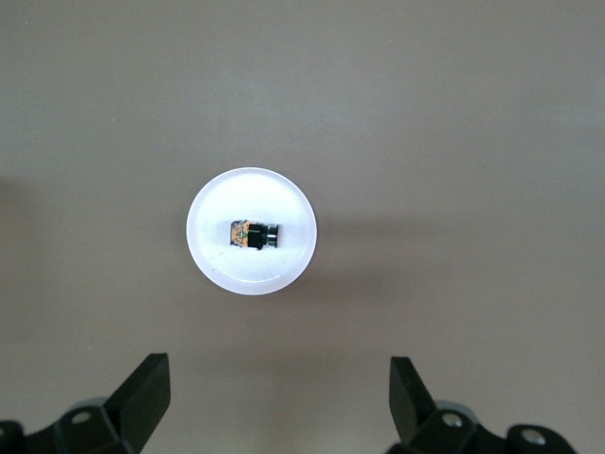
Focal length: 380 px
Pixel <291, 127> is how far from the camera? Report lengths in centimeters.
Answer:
The depth is 52.8 centimeters.
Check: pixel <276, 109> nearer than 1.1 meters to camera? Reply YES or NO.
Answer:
YES
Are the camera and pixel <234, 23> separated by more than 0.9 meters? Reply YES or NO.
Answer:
NO
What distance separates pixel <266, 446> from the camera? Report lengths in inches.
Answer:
Approximately 24.1 inches.
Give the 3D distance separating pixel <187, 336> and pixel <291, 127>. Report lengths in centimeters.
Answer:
Around 35.3 centimeters.
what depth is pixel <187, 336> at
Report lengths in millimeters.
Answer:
Estimated at 581 millimeters.
